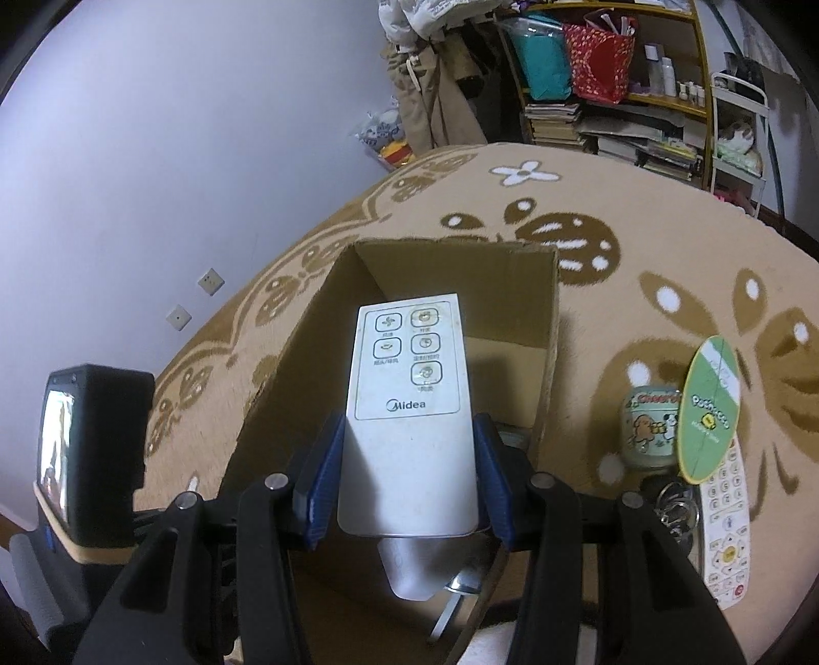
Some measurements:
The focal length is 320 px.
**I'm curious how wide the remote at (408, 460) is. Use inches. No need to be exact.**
Approx. 2 inches

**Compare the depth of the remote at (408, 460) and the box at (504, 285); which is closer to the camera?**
The remote

